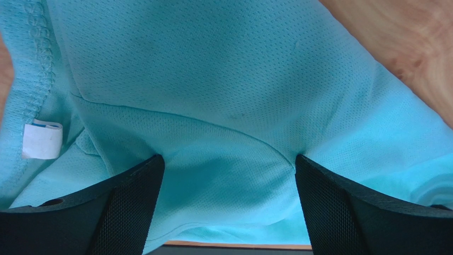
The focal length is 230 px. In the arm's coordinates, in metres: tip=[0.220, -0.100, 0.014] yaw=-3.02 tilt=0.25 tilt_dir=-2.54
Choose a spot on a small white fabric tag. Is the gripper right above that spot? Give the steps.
Small white fabric tag: at (43, 133)
Spot straight below the gripper: (228, 158)
Error right in the picture ≈ -0.092 m
Error up in the picture ≈ 0.037 m
Picture right, in the arm's axes = (cos(yaw), sin(yaw)) = (cos(-3.02), sin(-3.02)) = (-0.993, -0.121)
Picture up, in the arm's axes = (-sin(yaw), cos(yaw)) = (0.121, -0.993)
Move = error right * picture right + error up * picture up = -0.092 * (-0.993, -0.121) + 0.037 * (0.121, -0.993) = (0.096, -0.026) m
Target = tip + move = (0.220, -0.100) + (0.096, -0.026) = (0.316, -0.126) m
Length of the move = sqrt(0.096^2 + (-0.026)^2) = 0.099 m
Lined up (within 0.02 m)? 0.099 >= 0.02, so no
